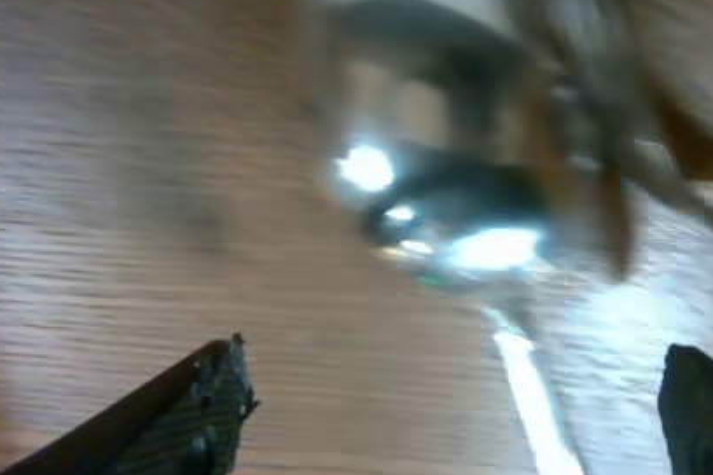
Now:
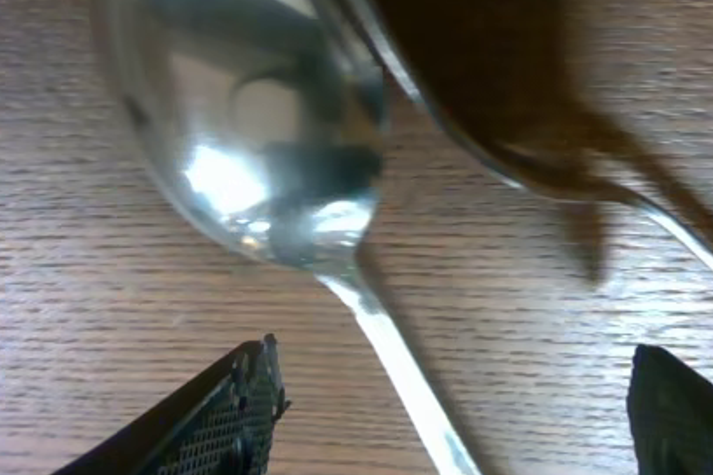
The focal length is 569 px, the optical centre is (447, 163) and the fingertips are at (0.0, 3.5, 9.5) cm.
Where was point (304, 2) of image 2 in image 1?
[498, 23]
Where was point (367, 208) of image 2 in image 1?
[533, 235]
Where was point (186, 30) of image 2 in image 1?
[373, 40]
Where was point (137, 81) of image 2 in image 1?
[318, 83]
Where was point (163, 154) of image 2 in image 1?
[329, 150]
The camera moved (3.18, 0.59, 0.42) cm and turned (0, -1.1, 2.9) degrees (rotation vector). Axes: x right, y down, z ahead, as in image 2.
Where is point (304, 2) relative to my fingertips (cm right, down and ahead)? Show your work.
Same point in image 1: (498, 23)
Lens distortion: small
With the camera's turn undone = (498, 23) rotated by (0, 1.1, -2.9) degrees = (502, 20)
Shift in x = 502 - 304 = 198 px
Pixels from centre = 502 - 447 = 55 px
Depth = (focal length · move right - pixels from centre · move ahead) / shift = (569 · 3.18 - 55 · 0.42) / 198 = (1809.42 - 23.1) / 198 = 1786.32 / 198 = 9.0 cm
Right of the camera = (x - centre x) · depth / focal length = (304 - 447) · 9.0 / 569 = -2.3 cm
Down from the camera = (y - centre y) · depth / focal length = (2 - 163) · 9.0 / 569 = -2.5 cm
Offset = (right, down, depth) - fingertips = (-2.3, -2.5, 9.0) - (0.0, 3.5, 9.5) = (-2.3, -6.0, -0.5) cm
Between the fingers? no
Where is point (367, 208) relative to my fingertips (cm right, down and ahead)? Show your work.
Same point in image 1: (533, 235)
Lens distortion: small
With the camera's turn undone = (533, 235) rotated by (0, 1.1, -2.9) degrees = (548, 230)
Shift in x = 548 - 367 = 181 px
Pixels from centre = 548 - 447 = 101 px
Depth = (focal length · move right - pixels from centre · move ahead) / shift = (569 · 3.18 - 101 · 0.42) / 181 = (1809.42 - 42.42) / 181 = 1767 / 181 = 9.8 cm
Right of the camera = (x - centre x) · depth / focal length = (367 - 447) · 9.8 / 569 = -1.4 cm
Down from the camera = (y - centre y) · depth / focal length = (208 - 163) · 9.8 / 569 = 0.8 cm
Offset = (right, down, depth) - fingertips = (-1.4, 0.8, 9.8) - (0.0, 3.5, 9.5) = (-1.4, -2.7, 0.3) cm
Between the fingers? no
